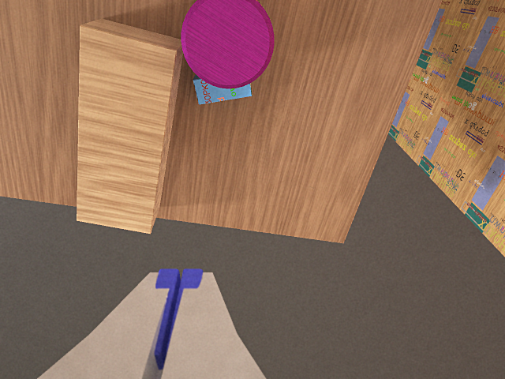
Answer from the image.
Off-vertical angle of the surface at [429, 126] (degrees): 0
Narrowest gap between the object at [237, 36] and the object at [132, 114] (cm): 1.3
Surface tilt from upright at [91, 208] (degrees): 90
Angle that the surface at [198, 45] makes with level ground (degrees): 0
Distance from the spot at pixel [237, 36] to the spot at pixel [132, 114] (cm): 14.2
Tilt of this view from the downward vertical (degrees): 31
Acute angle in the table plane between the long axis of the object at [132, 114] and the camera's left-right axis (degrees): 76
